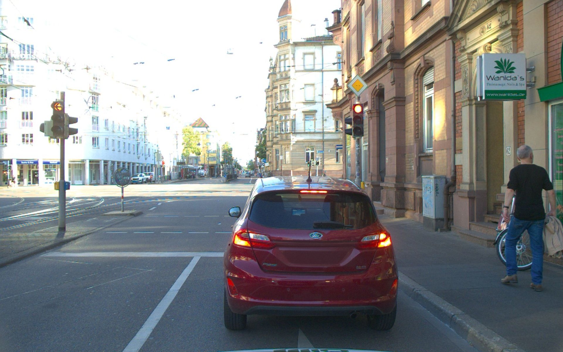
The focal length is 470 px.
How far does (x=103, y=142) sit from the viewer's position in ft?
226

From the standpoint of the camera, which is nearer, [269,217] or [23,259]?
[269,217]

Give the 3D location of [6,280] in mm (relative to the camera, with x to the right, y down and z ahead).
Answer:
(-3900, 1425, 6600)

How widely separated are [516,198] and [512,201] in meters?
0.06

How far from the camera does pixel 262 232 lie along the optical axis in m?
4.19

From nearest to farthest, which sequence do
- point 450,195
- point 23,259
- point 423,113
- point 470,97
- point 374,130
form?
1. point 23,259
2. point 470,97
3. point 450,195
4. point 423,113
5. point 374,130

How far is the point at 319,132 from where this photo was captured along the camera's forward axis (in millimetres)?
62617

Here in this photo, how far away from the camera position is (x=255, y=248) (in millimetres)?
4188

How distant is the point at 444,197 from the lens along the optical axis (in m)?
11.3

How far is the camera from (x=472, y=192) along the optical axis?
10099 millimetres

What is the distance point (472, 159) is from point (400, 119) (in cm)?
465

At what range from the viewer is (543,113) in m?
7.57

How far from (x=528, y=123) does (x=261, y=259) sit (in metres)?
5.92

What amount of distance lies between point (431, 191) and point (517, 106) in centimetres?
349

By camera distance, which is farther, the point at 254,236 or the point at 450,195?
the point at 450,195

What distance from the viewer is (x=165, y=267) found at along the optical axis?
766 centimetres

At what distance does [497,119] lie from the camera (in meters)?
10.2

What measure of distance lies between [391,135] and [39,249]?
10.4 m

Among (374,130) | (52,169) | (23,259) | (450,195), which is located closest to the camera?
(23,259)

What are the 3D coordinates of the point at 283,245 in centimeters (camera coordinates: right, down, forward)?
(-3, 61, 417)

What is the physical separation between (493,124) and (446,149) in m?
1.59

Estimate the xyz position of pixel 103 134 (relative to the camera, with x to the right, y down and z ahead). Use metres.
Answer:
(-26.67, -5.43, 69.04)

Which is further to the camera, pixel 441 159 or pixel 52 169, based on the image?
pixel 52 169
